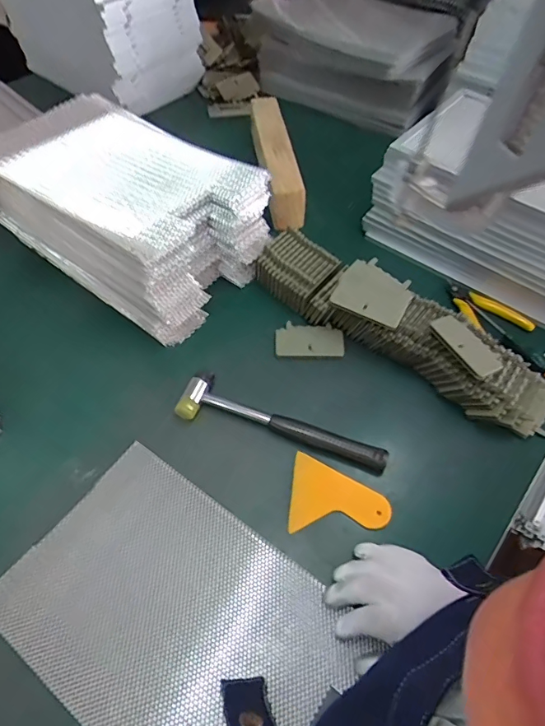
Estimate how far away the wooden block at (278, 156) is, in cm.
75.5
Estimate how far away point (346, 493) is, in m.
0.469
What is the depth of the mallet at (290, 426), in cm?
52.6
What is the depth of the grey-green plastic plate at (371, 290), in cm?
56.1
